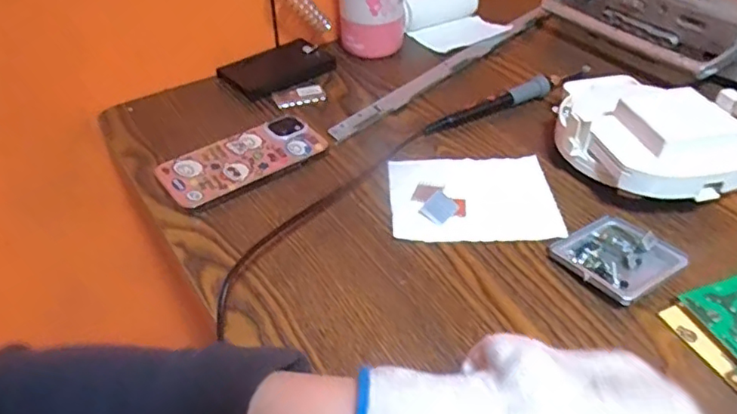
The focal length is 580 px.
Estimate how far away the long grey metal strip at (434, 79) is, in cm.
60.6
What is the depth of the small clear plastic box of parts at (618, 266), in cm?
40.5
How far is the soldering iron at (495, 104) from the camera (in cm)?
55.6
